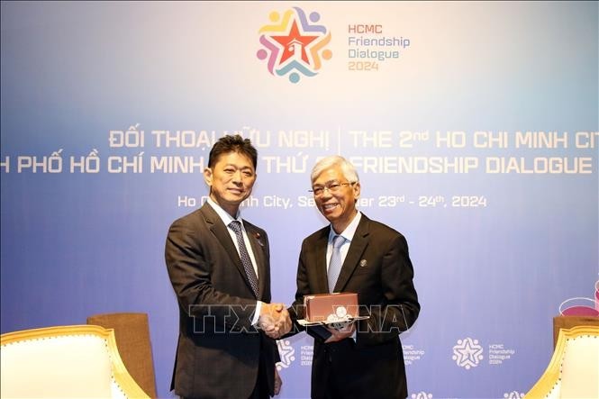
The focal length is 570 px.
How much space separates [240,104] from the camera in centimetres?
455

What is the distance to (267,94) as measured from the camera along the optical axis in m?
4.55

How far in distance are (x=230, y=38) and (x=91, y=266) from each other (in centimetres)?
211

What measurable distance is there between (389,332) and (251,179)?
1022mm

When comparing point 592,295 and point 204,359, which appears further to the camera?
point 592,295

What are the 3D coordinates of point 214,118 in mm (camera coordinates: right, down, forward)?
(-669, -641, 4543)

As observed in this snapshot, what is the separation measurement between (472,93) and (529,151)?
0.65m

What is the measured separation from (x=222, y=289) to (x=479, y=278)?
2.57 metres

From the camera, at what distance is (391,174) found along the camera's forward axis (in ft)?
14.9

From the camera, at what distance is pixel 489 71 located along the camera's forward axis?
4.57 metres

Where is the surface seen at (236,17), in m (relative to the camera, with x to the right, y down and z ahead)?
(-0.50, -1.45, 4.57)

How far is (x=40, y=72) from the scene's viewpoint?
15.1ft

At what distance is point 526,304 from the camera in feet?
14.9

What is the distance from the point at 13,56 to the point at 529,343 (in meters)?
4.69

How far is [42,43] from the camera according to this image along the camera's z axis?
4605 millimetres

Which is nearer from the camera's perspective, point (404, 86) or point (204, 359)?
point (204, 359)

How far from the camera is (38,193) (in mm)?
4578

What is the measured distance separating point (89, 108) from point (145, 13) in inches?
34.4

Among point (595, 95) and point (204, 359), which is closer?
point (204, 359)

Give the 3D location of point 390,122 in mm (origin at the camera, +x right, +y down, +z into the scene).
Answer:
(718, -612, 4539)

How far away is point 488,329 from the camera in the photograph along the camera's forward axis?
4.52m
